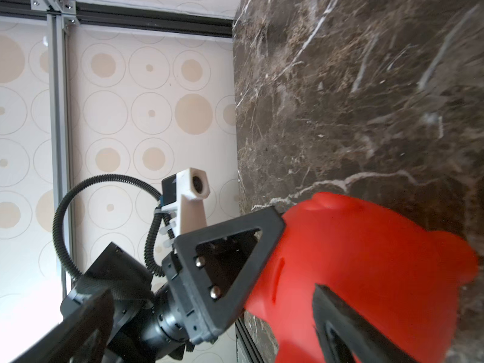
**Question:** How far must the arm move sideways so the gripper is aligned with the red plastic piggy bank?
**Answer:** For the red plastic piggy bank: 8.7 centimetres right.

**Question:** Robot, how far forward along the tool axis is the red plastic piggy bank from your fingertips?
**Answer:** Looks like 0.7 centimetres.

